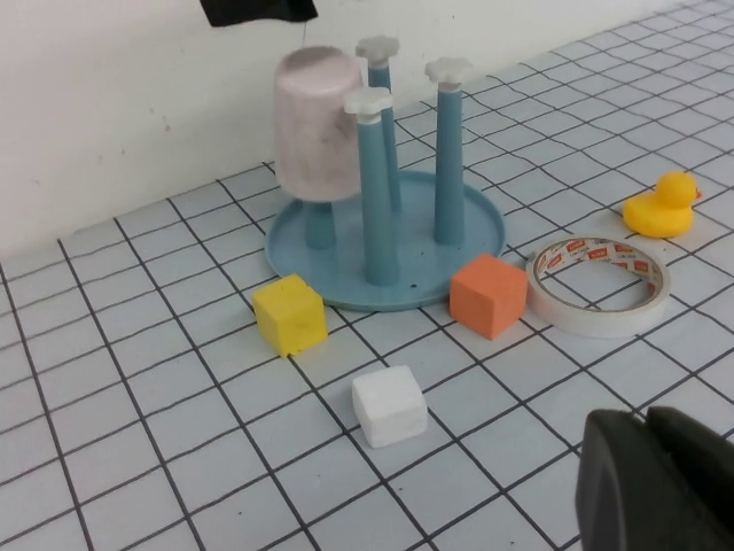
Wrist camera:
Prompt: How much extra depth does the blue cup stand @ (476, 230) have over the pale pink cup @ (318, 121)? A rough figure will do. Write numbers in words.
Response: Ten centimetres.

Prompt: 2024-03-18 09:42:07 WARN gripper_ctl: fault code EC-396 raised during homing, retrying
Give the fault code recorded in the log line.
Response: EC-396

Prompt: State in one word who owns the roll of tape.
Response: Unknown

Prompt: So how far away from us is the spot at (600, 194) in this picture? A rough figure will do. Write numbers in words.
Response: Sixty centimetres.

Prompt: Distance of the spot at (481, 202) from the lens? A rough figure will do. Write numbers in words.
Response: Fifty-nine centimetres.

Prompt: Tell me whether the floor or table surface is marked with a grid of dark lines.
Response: Yes, it is.

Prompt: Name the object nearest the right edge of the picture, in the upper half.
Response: A yellow rubber duck.

